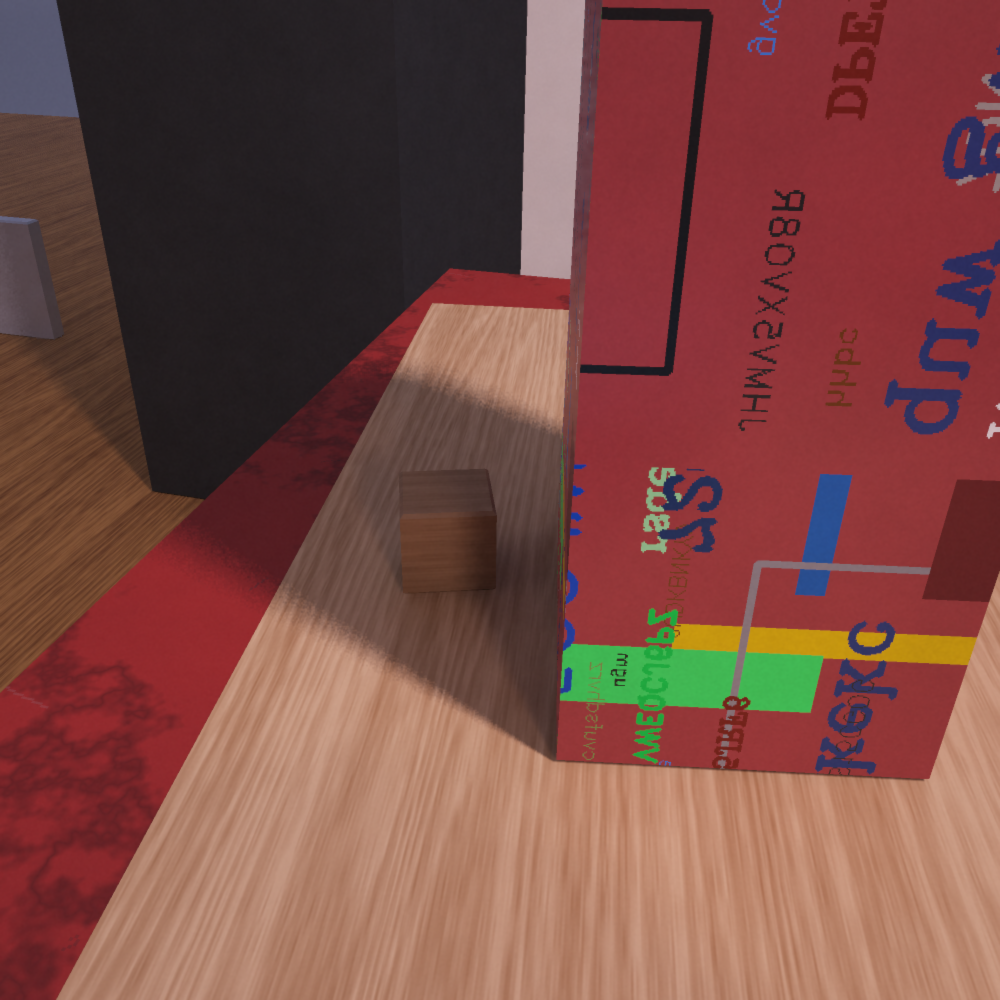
1. distance from camera to the cube seen at (447, 531)? Round it.
21 cm
2. the depth at pixel (954, 0)? Round it.
11 cm
3. How far into the scene is pixel (969, 675), counting from the camera? Round it.
19 cm
4. How much distance separates the camera from pixel (800, 526)? Round it.
14 cm
5. What's the distance from my viewpoint to pixel (106, 687)? Round it.
19 cm
6. I want to know how far pixel (945, 318) is from the camera. Round it.
13 cm
7. The cube seen at (447, 531) is how far from pixel (954, 0)? Round it.
13 cm
8. what's the real distance pixel (800, 526) to pixel (945, 318)
Round it.
4 cm
